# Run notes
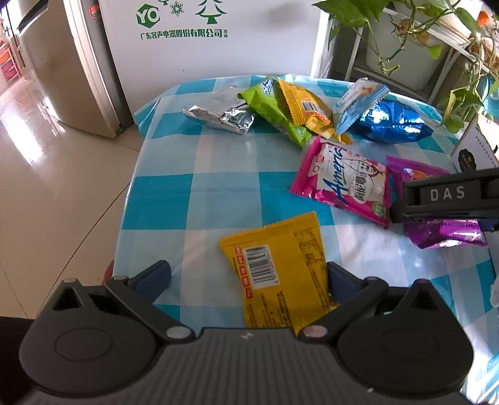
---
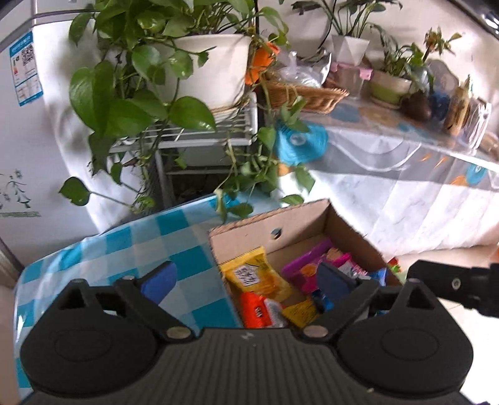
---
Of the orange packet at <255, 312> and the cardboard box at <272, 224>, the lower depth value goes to the orange packet.
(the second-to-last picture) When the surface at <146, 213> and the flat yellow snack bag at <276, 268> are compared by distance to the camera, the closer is the flat yellow snack bag at <276, 268>.
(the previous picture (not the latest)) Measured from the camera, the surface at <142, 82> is 489 mm away.
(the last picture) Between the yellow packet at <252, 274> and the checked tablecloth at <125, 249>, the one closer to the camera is the yellow packet.
